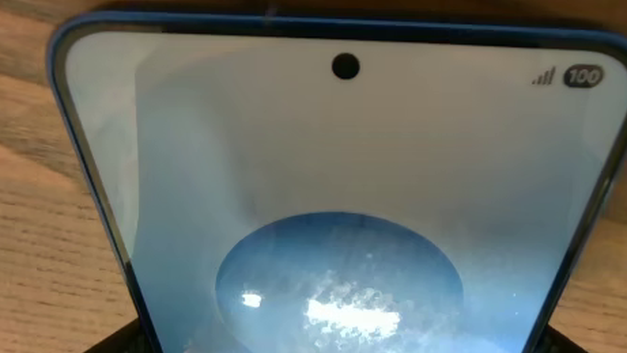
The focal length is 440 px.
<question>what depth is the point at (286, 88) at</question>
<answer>Around 6.3 cm.</answer>
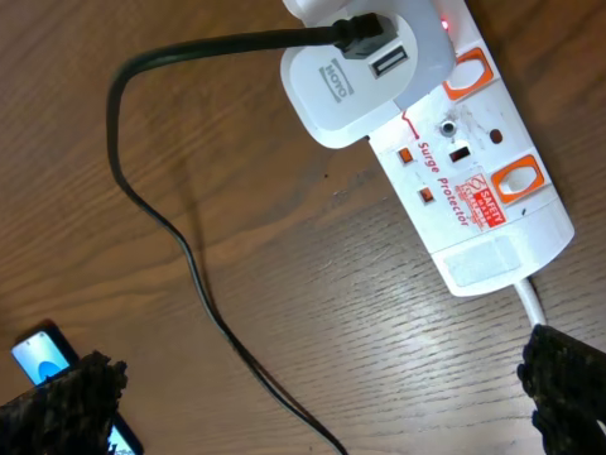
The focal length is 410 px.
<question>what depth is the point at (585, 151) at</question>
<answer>Around 19.8 cm.</answer>
